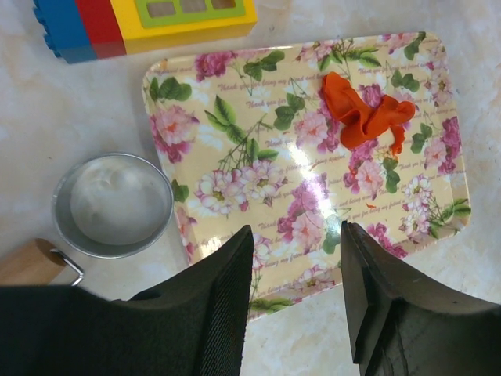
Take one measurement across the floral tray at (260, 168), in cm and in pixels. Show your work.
Actual span: about 21.3 cm
Edges: (290, 46), (329, 287)
Span in the image = sqrt((329 - 290)^2 + (287 - 46)^2) = 244 px
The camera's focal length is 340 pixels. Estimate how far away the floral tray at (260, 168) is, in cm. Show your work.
Distance from the camera = focal length * actual span / span in the image = 340 * 21.3 / 244 = 29.7 cm
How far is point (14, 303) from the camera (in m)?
0.03
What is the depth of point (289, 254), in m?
0.30
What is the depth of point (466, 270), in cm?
39.5
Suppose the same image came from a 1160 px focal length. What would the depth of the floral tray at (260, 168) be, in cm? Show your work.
Distance from the camera = focal length * actual span / span in the image = 1160 * 21.3 / 244 = 101.3 cm
